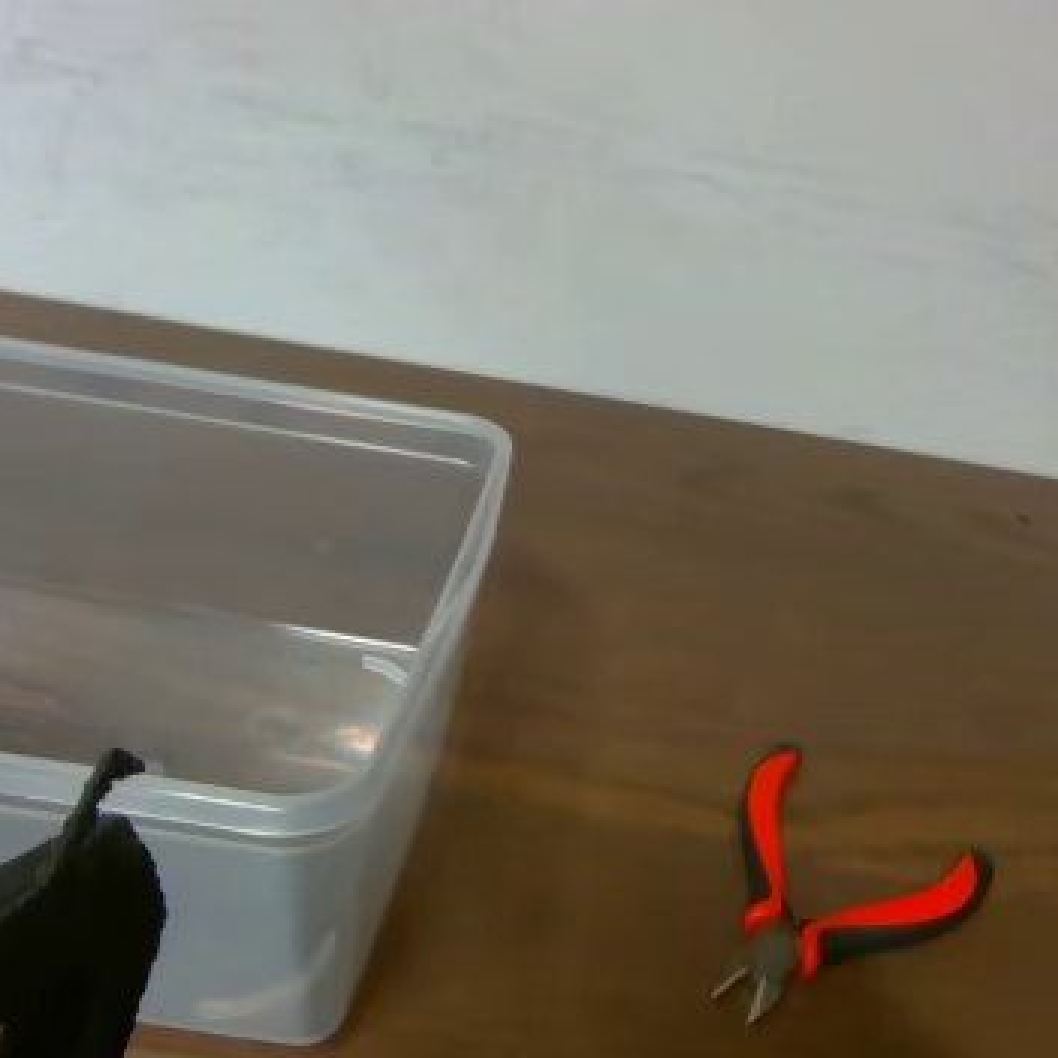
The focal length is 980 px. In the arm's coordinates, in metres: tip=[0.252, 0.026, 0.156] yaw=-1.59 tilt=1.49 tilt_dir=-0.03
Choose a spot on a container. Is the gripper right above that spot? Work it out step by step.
Container: pixel (31, 556)
Going straight down, the gripper lands: below the picture
Offset right in the picture ≈ -0.211 m
Offset up in the picture ≈ 0.254 m
Picture right, in the arm's axes = (cos(yaw), sin(yaw)) = (cos(-1.59), sin(-1.59)) = (-0.019, -1.000)
Picture up, in the arm's axes = (-sin(yaw), cos(yaw)) = (1.000, -0.019)
Move = offset right * picture right + offset up * picture up = -0.211 * (-0.019, -1.000) + 0.254 * (1.000, -0.019) = (0.258, 0.206) m
New position = tip + move = (0.252, 0.026) + (0.258, 0.206) = (0.510, 0.232) m
Length of the move = sqrt(0.258^2 + 0.206^2) = 0.330 m
Lined up (within 0.02 m)? 0.330 >= 0.02, so no
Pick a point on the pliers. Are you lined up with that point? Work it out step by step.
Pliers: pixel (794, 947)
Going straight down, the gripper lands: below the picture
Offset right in the picture ≈ 0.073 m
Offset up in the picture ≈ 0.128 m
Picture right, in the arm's axes = (cos(yaw), sin(yaw)) = (cos(-1.59), sin(-1.59)) = (-0.019, -1.000)
Picture up, in the arm's axes = (-sin(yaw), cos(yaw)) = (1.000, -0.019)
Move = offset right * picture right + offset up * picture up = 0.073 * (-0.019, -1.000) + 0.128 * (1.000, -0.019) = (0.127, -0.075) m
New position = tip + move = (0.252, 0.026) + (0.127, -0.075) = (0.379, -0.049) m
Length of the move = sqrt(0.127^2 + (-0.075)^2) = 0.147 m
Lined up (within 0.02 m)? 0.147 >= 0.02, so no
